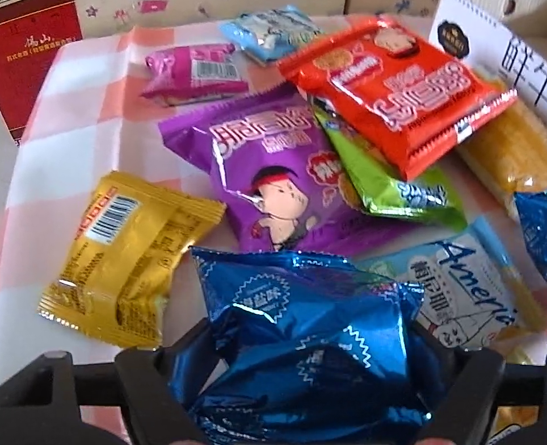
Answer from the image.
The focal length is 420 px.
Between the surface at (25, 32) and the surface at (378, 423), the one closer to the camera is the surface at (378, 423).
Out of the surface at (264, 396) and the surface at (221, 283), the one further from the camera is the surface at (221, 283).
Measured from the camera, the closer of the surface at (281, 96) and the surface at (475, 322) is the surface at (475, 322).
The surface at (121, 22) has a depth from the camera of 35 cm.
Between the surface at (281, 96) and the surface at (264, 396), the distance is 17 cm.
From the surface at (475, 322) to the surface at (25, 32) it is 62 cm.
